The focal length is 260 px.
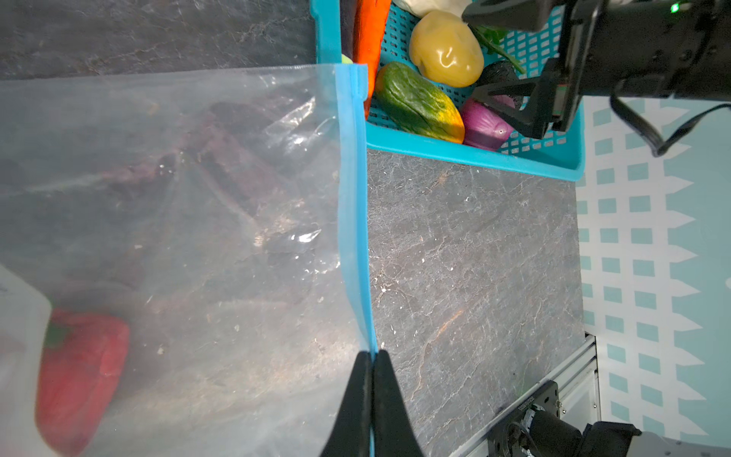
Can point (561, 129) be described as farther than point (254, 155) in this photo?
Yes

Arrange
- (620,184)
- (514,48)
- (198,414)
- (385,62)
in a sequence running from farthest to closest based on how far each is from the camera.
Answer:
(620,184) → (514,48) → (385,62) → (198,414)

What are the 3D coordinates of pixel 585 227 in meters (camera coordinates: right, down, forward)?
(0.492, 0.015, 0.585)

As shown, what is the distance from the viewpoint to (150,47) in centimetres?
17.9

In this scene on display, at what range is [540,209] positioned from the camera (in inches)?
18.63

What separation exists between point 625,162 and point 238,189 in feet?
2.342

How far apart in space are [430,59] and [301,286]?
260mm

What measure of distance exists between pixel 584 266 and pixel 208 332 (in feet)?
2.413

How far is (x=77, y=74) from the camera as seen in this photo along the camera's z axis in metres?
0.160

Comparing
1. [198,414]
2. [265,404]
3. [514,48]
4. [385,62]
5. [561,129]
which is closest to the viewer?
[198,414]

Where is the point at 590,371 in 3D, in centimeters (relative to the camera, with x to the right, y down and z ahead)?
(48.4, 31.1, 56.3)

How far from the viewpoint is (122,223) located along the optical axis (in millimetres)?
169

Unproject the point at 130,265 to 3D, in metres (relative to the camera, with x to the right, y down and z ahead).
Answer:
(-0.160, 0.028, 0.170)

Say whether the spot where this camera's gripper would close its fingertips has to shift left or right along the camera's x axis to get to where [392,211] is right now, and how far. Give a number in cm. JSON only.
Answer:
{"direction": "right", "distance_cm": 2.6}

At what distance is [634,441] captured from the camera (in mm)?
303

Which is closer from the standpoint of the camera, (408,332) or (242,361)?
(242,361)

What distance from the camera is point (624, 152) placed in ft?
1.724

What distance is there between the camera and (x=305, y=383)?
0.229 metres

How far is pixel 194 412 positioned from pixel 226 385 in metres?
0.024

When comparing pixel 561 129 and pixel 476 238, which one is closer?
pixel 561 129

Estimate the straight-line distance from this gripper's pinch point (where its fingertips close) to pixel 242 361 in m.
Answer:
0.159

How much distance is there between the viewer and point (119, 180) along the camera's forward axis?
0.168 m

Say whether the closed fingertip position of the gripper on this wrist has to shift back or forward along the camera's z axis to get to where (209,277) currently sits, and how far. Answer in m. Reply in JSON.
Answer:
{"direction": "forward", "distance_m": 0.099}

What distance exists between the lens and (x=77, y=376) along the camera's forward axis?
156 mm

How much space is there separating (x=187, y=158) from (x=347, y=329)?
19.4 centimetres

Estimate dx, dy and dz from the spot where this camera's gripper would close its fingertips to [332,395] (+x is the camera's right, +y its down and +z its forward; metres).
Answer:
(-0.036, 0.104, 0.148)

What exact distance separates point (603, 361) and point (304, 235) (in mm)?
732
